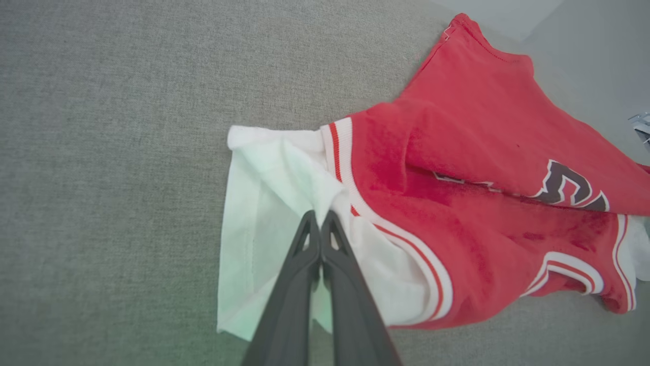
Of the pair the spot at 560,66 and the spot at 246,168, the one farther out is the spot at 560,66.
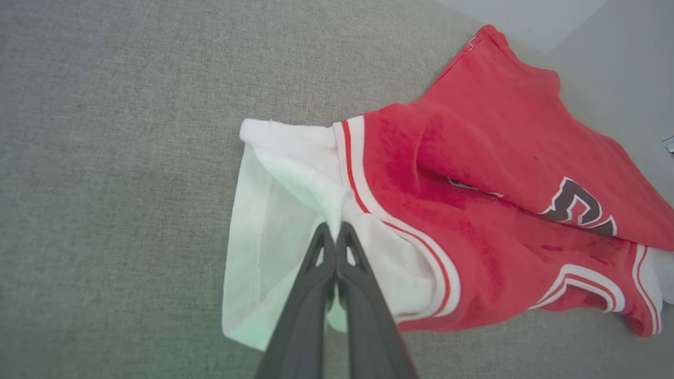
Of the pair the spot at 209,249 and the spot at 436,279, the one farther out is the spot at 209,249.
